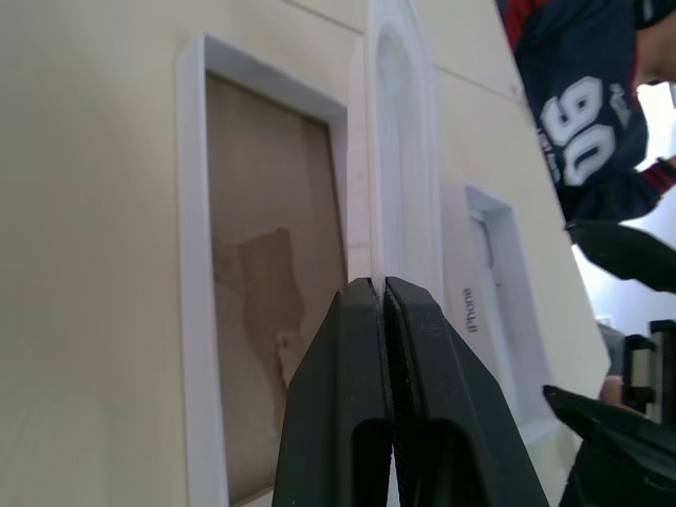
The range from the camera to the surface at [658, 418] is 7.8in.
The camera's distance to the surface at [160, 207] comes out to 6.1in.
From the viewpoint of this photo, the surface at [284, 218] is 7.6in away.
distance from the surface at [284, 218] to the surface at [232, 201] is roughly 1.1in
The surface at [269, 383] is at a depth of 6.4in.
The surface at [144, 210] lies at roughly 5.9in from the camera.
